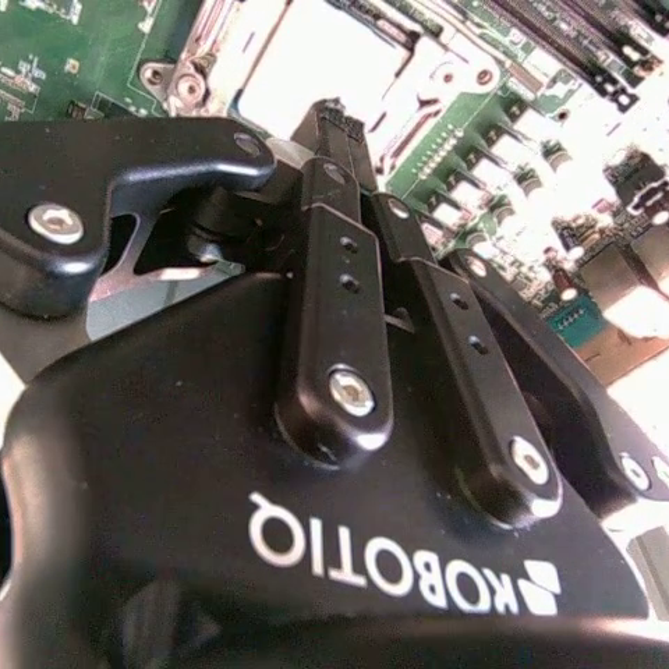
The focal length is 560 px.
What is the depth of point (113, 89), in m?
0.19
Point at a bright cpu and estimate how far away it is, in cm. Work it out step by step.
Position in the image: (296, 71)
Edges: (267, 49), (379, 111)
Apparent span = √((379 - 267)² + (111 - 49)²) = 128 px
True span ≈ 4.1 cm
Depth = focal length · true span / apparent span = 560 · 4.1 / 128 = 17.9 cm
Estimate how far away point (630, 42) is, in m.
0.17
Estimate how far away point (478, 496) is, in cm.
6.8
